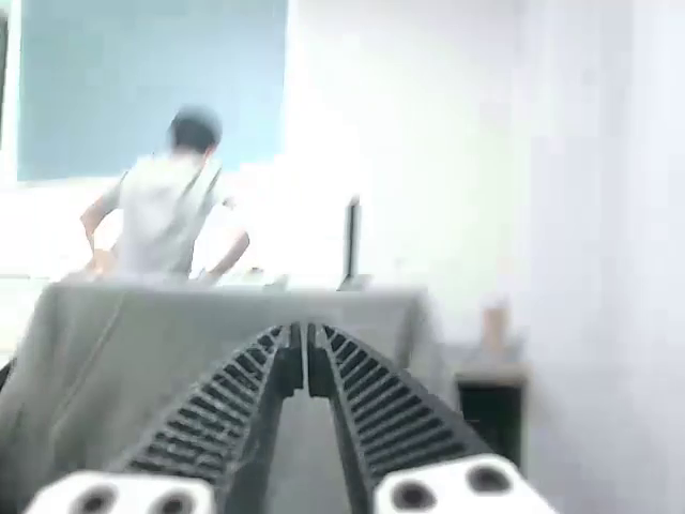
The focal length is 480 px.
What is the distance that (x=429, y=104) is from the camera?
170.8 cm

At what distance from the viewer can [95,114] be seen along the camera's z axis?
1964mm

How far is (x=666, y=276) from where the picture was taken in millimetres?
786

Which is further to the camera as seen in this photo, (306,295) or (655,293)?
(655,293)

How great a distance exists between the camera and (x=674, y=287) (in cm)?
76.4

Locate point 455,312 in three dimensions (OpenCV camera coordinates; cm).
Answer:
(41.5, 21.6, 169.0)

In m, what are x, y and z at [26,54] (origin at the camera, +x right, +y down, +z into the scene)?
(-1.296, -0.819, 2.032)

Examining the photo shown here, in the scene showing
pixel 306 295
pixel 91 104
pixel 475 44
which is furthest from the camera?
pixel 91 104

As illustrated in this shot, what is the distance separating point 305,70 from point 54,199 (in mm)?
1150

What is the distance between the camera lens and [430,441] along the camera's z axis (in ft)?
0.285

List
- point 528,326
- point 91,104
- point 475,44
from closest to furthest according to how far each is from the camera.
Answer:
point 528,326, point 475,44, point 91,104

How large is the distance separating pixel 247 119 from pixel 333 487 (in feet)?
5.141

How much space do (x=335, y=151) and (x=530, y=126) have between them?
2.193 feet

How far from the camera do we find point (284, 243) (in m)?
1.809

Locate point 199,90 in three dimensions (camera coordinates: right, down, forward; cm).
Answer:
(-52.4, -61.2, 187.4)

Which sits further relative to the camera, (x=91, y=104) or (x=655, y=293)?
(x=91, y=104)

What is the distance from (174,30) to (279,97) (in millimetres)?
511

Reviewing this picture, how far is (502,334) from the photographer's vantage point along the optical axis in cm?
149.8

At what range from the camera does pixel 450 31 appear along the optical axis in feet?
5.559

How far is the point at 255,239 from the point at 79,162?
0.814 metres

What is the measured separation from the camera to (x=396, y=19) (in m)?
1.730

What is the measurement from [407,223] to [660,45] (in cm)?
98.4

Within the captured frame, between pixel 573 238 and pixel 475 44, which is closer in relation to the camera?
pixel 573 238
